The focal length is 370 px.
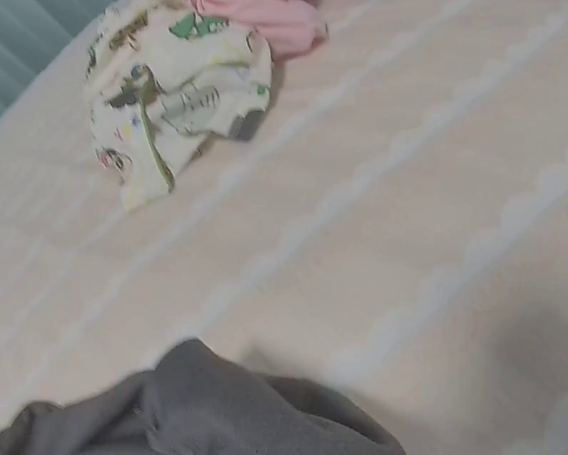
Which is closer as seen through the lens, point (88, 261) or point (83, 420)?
point (83, 420)

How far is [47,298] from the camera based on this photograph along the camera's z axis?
11.09 inches

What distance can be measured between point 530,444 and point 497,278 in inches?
2.79

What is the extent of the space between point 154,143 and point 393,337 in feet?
0.735

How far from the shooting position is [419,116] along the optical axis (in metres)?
0.233

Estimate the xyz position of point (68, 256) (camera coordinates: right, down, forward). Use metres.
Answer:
(-0.194, 0.018, 0.301)

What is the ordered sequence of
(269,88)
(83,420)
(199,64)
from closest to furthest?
1. (83,420)
2. (199,64)
3. (269,88)

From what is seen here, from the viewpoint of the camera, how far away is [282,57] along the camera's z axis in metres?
0.334

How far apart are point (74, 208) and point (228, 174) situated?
18.7 centimetres

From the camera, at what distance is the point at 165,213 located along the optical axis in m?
0.273

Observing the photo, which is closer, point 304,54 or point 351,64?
point 351,64

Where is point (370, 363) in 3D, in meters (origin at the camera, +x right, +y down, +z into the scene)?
(0.040, 0.057, 0.156)

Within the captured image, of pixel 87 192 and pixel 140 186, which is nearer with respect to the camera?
pixel 140 186

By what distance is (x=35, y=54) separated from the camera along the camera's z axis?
119.9 centimetres

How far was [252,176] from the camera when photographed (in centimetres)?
25.6

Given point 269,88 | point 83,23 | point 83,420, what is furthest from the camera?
point 83,23

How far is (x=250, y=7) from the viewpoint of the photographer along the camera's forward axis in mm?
302

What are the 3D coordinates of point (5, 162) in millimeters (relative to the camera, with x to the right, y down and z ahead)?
(-514, -157, 598)

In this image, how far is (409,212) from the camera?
0.195m

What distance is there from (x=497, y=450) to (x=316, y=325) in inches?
3.78

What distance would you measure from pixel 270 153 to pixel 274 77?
95mm

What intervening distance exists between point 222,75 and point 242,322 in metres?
0.183

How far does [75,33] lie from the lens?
1.257 meters
